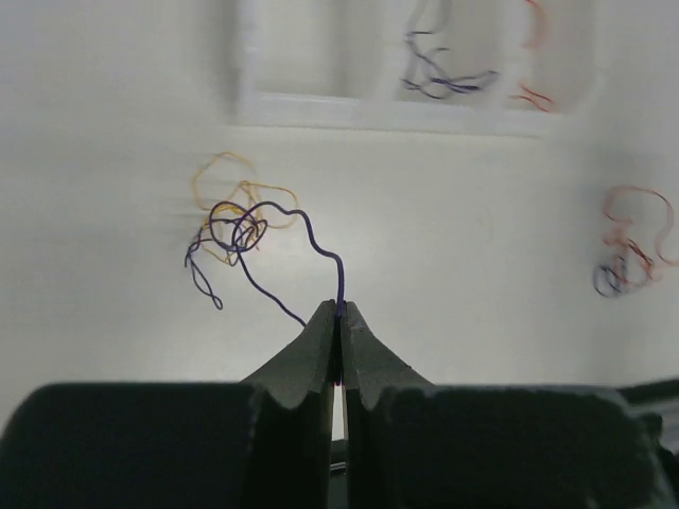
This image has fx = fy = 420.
Please tell me whether point (553, 302) or point (18, 424) is farther from the camera.
It would be point (553, 302).
Judging from the image, how far is point (657, 340) from point (553, 302)?
It comes to 221 millimeters.
Point (506, 336): more than 300 millimeters from the lens or not?
Yes.
